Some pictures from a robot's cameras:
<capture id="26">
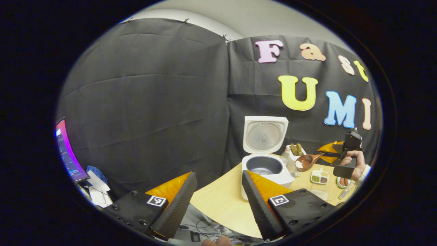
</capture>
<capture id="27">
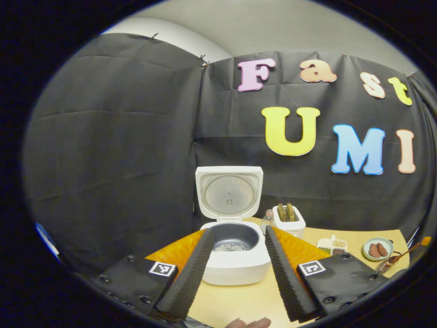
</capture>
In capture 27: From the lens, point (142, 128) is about 80 centimeters away.
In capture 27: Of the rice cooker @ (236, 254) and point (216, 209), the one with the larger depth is point (216, 209).
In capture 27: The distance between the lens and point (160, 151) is 92 centimeters.
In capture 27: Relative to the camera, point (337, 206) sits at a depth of 63 centimeters.
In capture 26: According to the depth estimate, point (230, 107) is 122 centimeters from the camera.
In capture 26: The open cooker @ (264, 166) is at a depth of 64 centimeters.
